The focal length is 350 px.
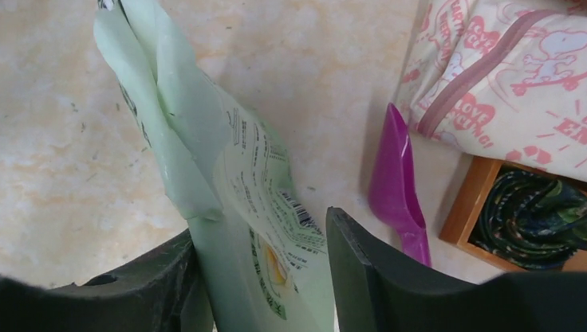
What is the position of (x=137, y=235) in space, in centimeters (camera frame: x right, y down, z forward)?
(-16.7, 7.4, 36.5)

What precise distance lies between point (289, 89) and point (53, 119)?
272 mm

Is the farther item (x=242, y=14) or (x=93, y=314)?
(x=242, y=14)

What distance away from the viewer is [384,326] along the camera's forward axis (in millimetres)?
72

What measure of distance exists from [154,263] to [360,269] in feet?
0.172

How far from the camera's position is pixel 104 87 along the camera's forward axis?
1.273ft

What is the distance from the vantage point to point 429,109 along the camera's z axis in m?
0.304

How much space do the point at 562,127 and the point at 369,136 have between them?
16.5cm

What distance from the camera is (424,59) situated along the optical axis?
34.2cm

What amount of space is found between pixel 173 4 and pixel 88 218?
0.261 m

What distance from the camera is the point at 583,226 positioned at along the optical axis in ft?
0.915

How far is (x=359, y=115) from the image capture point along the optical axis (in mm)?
371

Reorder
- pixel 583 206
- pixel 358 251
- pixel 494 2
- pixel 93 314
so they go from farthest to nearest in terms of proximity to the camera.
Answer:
pixel 494 2, pixel 583 206, pixel 358 251, pixel 93 314

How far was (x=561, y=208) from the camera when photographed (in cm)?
28.1

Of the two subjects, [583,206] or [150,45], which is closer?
[150,45]

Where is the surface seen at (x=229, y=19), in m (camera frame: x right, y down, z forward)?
(-0.073, -0.168, 0.392)

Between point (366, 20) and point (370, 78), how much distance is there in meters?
0.068

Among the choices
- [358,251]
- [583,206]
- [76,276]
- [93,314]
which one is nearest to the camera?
[93,314]

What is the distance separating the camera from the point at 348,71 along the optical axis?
37.8 centimetres

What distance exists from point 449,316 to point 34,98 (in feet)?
1.573

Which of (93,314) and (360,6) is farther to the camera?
(360,6)

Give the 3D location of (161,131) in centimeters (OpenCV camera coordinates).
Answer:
(-4.0, -1.0, 10.4)

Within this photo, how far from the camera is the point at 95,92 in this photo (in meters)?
0.387
